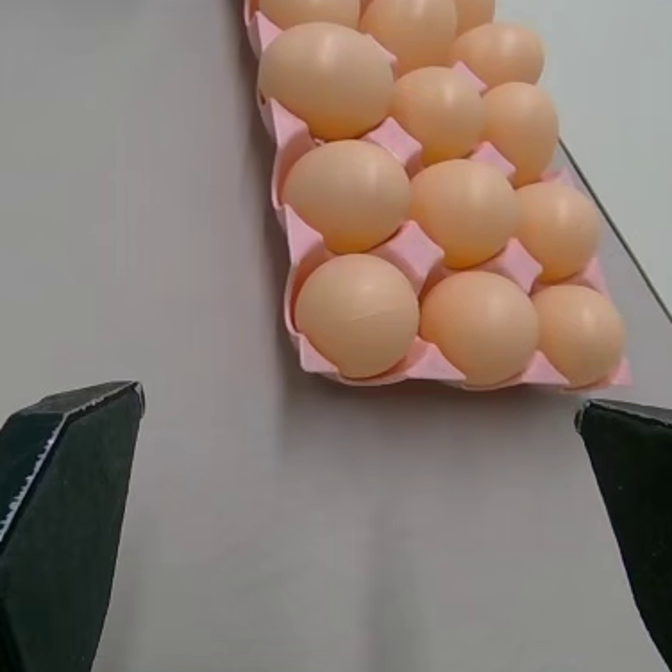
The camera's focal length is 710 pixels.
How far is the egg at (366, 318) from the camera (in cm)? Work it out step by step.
Actual span ≈ 3.9 cm
Edges: (317, 268), (405, 357)
Span in the image = √((405 - 317)² + (357 - 268)²) = 125 px
Distance = focal length · actual span / span in the image = 710 · 3.9 / 125 = 22.2 cm
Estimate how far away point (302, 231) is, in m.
0.23
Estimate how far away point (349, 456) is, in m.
0.22
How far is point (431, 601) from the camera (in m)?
0.20
